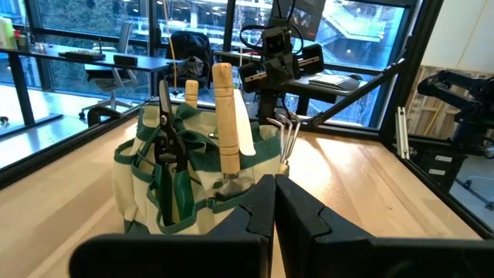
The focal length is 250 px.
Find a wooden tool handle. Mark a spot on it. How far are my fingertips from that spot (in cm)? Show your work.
Where the fingertips would meet: at (272, 185), depth ≈ 11.0 cm
Wooden tool handle: at (221, 69), depth ≈ 19.6 cm
Forward = object depth - fingertip depth = 19.6 - 11.0 = 8.6 cm
Right of the fingertips ≈ -3.2 cm
Down from the fingertips ≈ -7.6 cm
Distance = sqrt(forward^2 + right^2 + down^2) = sqrt(8.6^2 + (-3.2)^2 + (-7.6)^2) = 11.9 cm
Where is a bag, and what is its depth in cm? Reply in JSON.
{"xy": [170, 203], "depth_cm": 24.5}
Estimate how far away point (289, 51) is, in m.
0.568
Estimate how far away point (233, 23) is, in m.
1.433
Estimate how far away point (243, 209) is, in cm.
7.2
